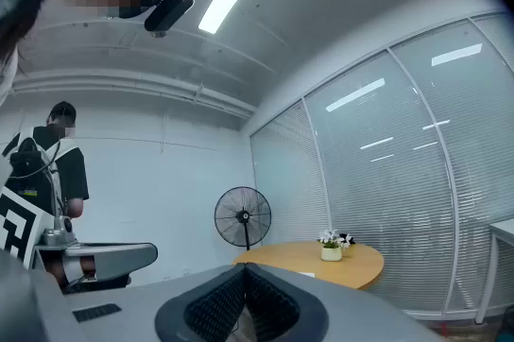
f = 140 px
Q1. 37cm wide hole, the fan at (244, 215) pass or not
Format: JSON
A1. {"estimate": false}

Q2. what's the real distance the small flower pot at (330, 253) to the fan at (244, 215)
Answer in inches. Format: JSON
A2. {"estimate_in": 48.4}

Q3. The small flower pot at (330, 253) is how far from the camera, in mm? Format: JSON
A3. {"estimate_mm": 723}

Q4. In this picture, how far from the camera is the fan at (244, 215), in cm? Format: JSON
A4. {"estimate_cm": 184.5}

